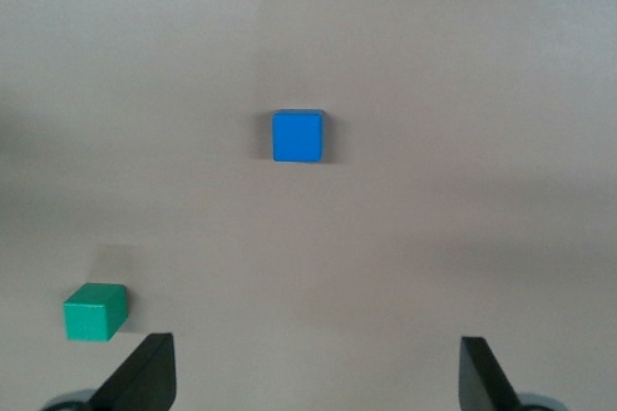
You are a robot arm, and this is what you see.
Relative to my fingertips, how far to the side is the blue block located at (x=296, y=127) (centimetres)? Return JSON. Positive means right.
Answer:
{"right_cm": -4.5}
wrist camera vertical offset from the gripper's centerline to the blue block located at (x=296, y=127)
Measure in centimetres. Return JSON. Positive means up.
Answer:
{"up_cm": 6.7}
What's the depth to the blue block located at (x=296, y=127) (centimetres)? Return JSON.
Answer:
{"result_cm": 49.9}
